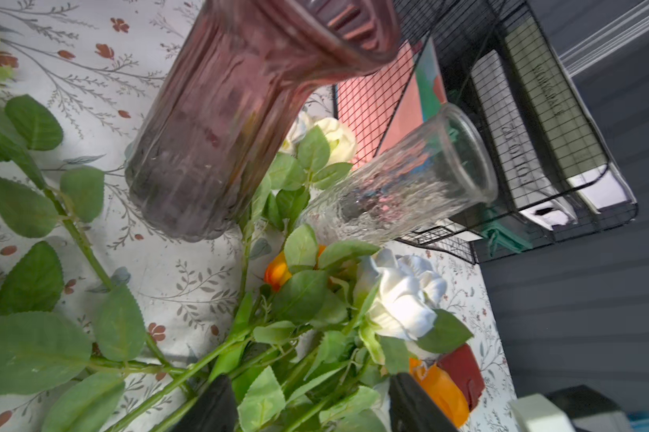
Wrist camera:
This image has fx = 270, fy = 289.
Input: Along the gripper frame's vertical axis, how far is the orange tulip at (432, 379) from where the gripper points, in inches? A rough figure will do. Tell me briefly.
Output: Shift 8 in down.
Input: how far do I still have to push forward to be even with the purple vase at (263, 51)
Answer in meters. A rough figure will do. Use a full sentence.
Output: The gripper's remaining advance to be level with the purple vase at (263, 51) is 0.07 m.
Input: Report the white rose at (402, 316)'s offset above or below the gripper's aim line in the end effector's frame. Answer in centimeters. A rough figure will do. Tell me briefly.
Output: The gripper should go 6 cm down.
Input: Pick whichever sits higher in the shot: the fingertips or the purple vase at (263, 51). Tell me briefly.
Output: In the shot, the purple vase at (263, 51) appears higher than the fingertips.
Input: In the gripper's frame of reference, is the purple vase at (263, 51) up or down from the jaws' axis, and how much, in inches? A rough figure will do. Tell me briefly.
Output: Move 4 in up.
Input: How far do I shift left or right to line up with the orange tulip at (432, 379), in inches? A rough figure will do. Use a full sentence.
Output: Measured left/right from the fingertips, the orange tulip at (432, 379) sits 6 in right.
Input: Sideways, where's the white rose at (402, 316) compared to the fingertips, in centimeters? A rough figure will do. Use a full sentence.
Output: Relative to the jaws, the side-to-side position of the white rose at (402, 316) is 7 cm right.
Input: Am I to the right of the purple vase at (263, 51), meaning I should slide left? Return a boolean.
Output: true
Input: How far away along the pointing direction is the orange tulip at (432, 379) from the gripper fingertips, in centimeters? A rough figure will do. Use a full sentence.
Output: Moving straight along its axis, the tool tip reaches the level of the orange tulip at (432, 379) after 15 cm.
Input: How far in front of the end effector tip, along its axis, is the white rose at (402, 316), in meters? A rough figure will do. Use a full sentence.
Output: Depth-wise, along the approach, the white rose at (402, 316) lies in front of the fingers by 0.10 m.
